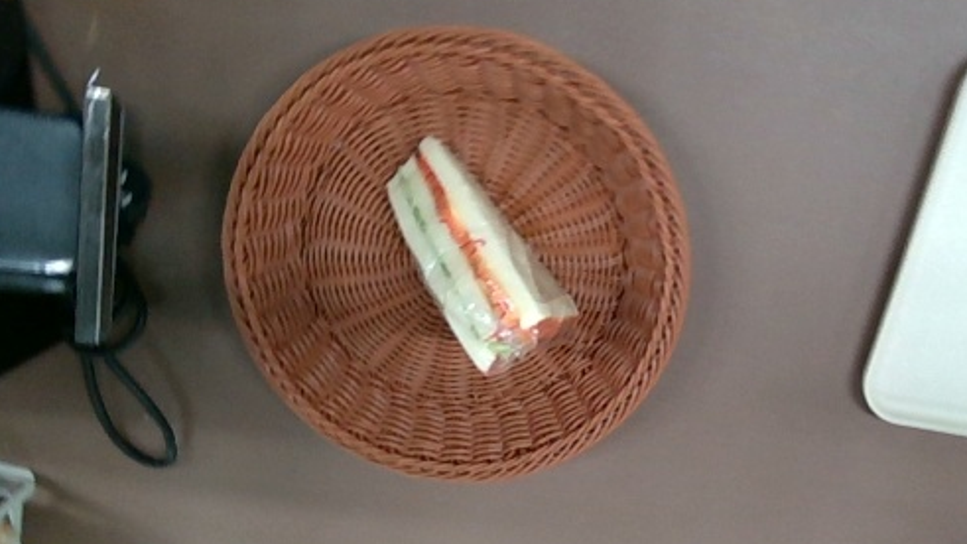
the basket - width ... 29.0 centimeters
